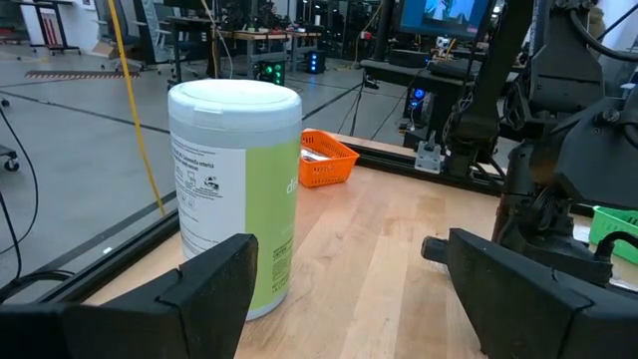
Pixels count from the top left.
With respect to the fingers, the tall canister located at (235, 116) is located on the left.
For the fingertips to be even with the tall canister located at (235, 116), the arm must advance 13 centimeters.
